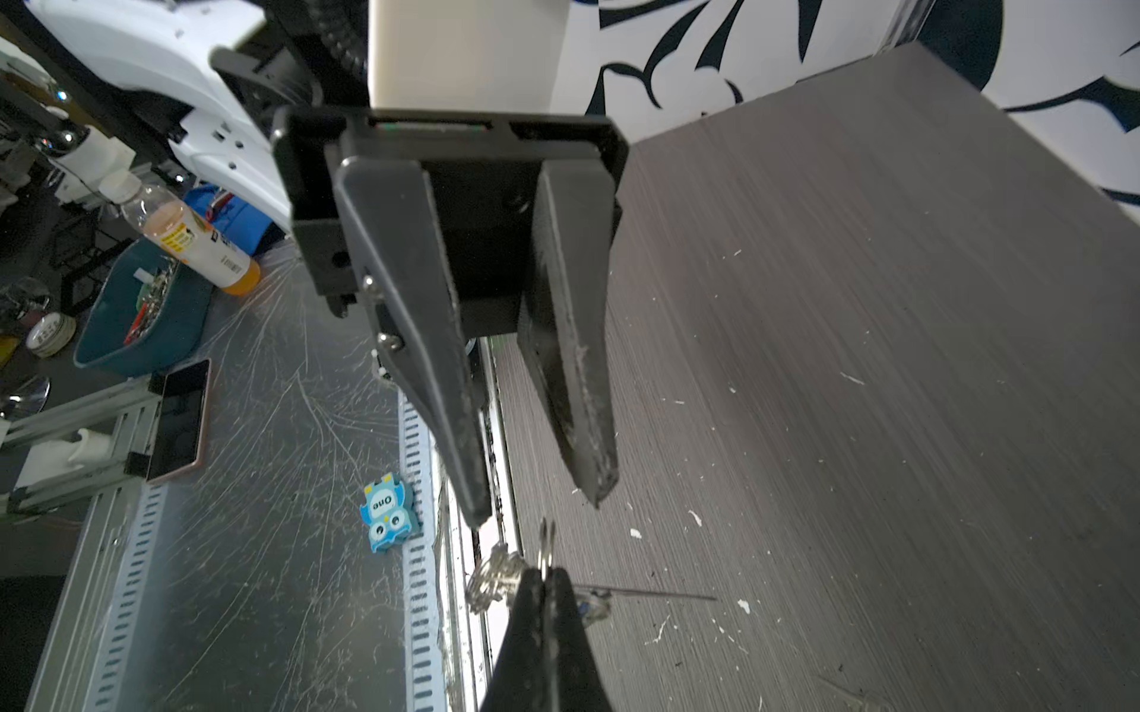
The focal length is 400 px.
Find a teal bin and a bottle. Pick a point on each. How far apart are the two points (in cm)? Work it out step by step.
Teal bin: at (168, 342), depth ~ 58.6 cm
Bottle: at (156, 213), depth ~ 54.0 cm
Gap across the image ~ 16.4 cm
Depth gap = 58.6 - 54.0 = 4.6 cm
Straight-line distance = sqrt(gap across the image**2 + depth gap**2) = sqrt(16.4**2 + 4.6**2) = 17.0 cm
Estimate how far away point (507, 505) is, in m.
0.430
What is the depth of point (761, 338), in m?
0.450
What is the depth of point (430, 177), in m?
0.104
